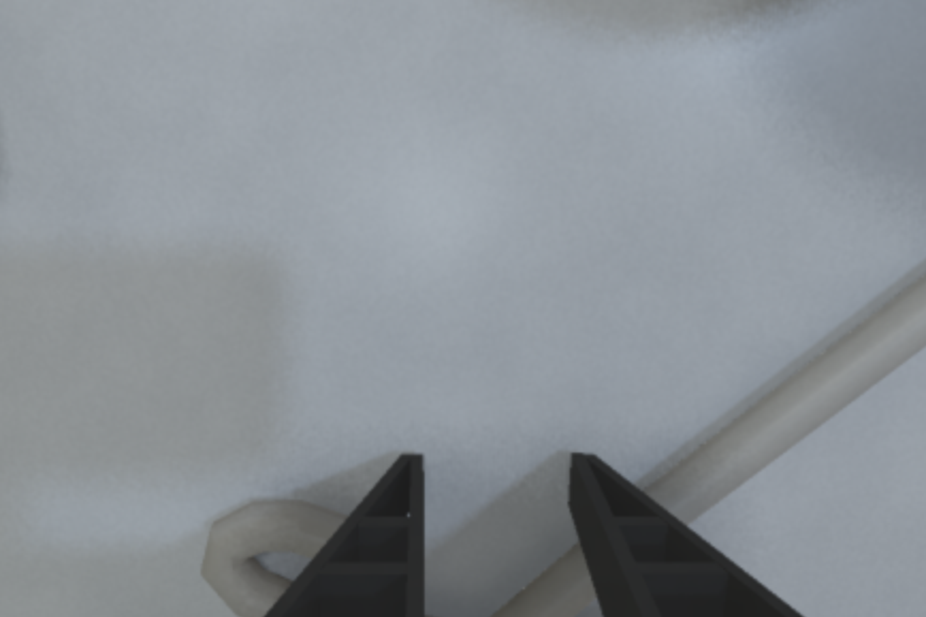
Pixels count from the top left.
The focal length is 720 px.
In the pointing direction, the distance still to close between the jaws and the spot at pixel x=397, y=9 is 0.01 meters.
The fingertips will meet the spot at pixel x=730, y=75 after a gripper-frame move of 0.03 meters to the right, 0.05 meters up and 0.01 meters forward.
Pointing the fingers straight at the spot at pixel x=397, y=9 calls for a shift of 0.01 meters to the left and 0.06 meters up.
